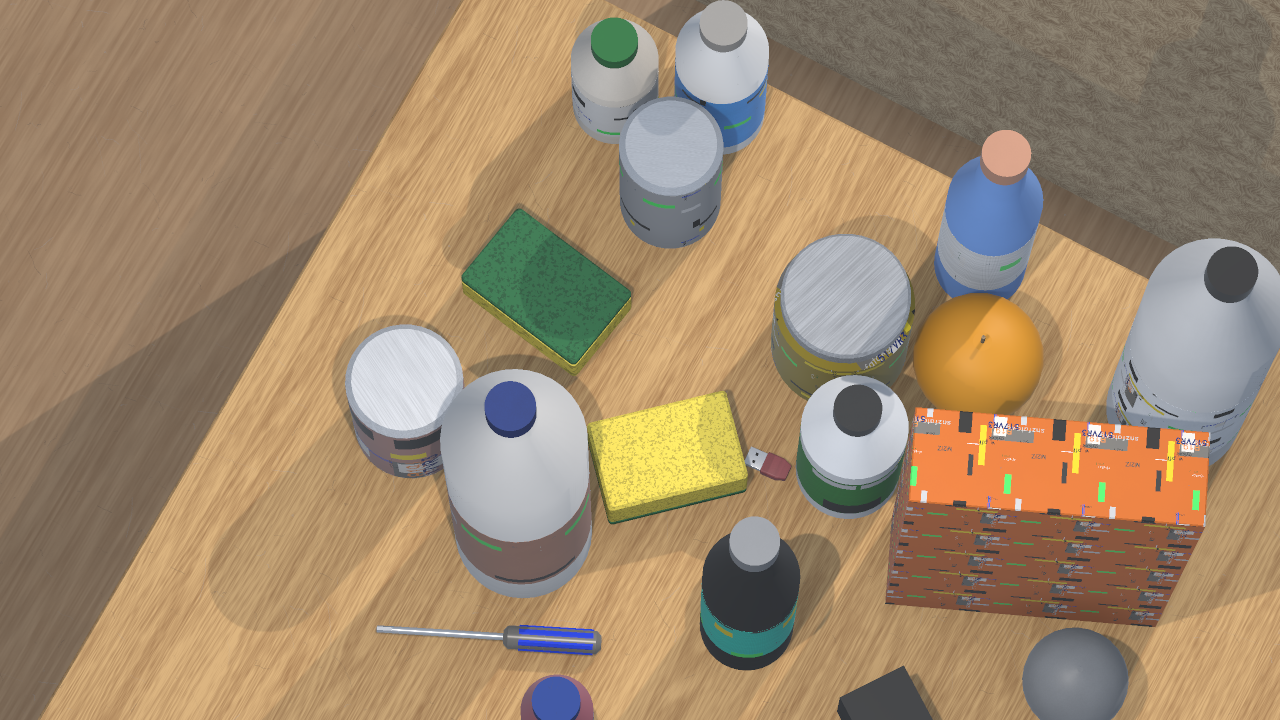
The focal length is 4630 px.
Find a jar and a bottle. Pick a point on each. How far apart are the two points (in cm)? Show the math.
Jar: pixel (841, 314), depth: about 289.9 cm
Bottle: pixel (725, 70), depth: about 291.6 cm
Gap across the image: about 17.0 cm
Depth gap = 291.6 - 289.9 = 1.7 cm
Straight-line distance = sqrt(gap across the image^2 + depth gap^2) = sqrt(17.0^2 + 1.7^2) = 17.1 cm
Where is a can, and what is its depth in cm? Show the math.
Pixel: (670, 172)
Edge pixels: (619, 173), (721, 173)
Size in the image = 721 - 619 = 102 px
Actual size: about 6.4 cm
Distance = focal length * actual size / size in the image = 4630 * 6.4 / 102 = 290.5 cm
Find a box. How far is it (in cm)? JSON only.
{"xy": [1045, 516], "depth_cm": 270.8}
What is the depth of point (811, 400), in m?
2.89
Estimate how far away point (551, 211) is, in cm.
303.8
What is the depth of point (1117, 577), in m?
2.84
